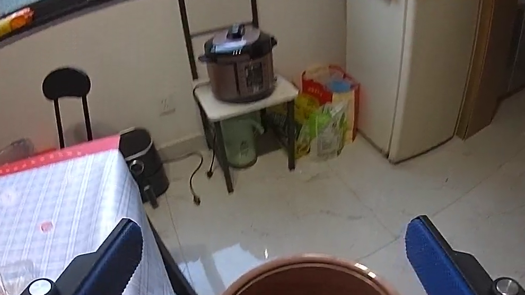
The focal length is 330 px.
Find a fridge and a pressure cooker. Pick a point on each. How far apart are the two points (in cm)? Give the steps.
Fridge: at (410, 42), depth ≈ 116.4 cm
Pressure cooker: at (239, 54), depth ≈ 115.4 cm
Difference in the image plane ≈ 66.0 cm
Depth difference = 116.4 − 115.4 = 1.0 cm
Straight-line distance = √(difference in the image plane² + depth difference²) = √(66.0² + 1.0²) = 66.0 cm
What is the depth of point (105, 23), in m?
1.220
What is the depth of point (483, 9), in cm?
122.0
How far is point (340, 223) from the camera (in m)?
1.277
